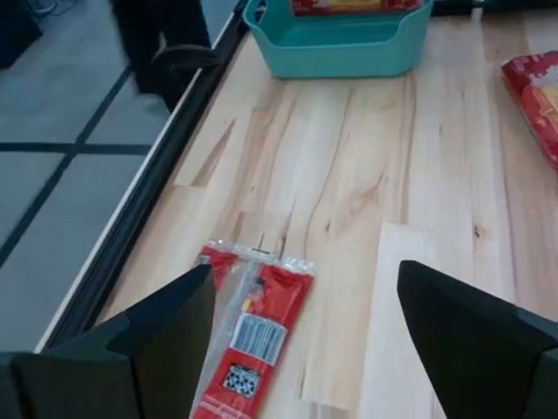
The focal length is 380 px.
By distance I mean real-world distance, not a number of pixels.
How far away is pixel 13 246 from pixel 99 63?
4.767 feet

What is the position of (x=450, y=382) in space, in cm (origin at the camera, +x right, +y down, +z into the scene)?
(3.7, 3.8, 8.2)

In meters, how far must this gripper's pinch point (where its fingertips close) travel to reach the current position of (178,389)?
0.047

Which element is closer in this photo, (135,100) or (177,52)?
(177,52)

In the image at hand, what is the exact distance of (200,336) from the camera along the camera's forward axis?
9.0cm

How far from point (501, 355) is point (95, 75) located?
2.827 m

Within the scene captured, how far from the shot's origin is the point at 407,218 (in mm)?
321

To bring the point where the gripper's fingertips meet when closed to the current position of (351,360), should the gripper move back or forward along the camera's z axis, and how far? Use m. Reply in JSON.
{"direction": "forward", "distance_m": 0.154}

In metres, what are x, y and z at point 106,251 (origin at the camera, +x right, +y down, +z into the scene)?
(-0.162, 0.040, 0.348)

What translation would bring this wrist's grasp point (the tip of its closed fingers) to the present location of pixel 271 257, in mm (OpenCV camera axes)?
(-14, 21, 210)

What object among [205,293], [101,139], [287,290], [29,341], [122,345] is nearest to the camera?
[122,345]

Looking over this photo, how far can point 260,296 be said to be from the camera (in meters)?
0.288

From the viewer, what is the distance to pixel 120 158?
1.838m

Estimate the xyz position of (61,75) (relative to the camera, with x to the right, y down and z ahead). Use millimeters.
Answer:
(-1503, -926, 2551)

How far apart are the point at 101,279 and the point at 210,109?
24.3 cm

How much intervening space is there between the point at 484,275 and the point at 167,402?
0.271 m

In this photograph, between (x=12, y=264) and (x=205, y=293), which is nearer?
(x=205, y=293)

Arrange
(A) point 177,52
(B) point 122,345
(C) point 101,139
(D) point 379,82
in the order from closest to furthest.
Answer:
(B) point 122,345 < (D) point 379,82 < (A) point 177,52 < (C) point 101,139

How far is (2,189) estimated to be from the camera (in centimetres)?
190.8

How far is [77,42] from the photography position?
110.86 inches

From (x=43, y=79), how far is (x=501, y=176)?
302.9 cm

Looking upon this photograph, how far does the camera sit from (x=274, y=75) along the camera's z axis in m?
0.469

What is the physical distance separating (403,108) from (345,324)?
23.9 cm

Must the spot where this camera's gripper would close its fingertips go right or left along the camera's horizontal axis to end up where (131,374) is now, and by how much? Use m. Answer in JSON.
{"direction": "left", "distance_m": 0.030}

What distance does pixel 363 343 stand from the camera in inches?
10.56

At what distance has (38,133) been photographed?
215.2 cm

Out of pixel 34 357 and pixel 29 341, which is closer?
pixel 34 357
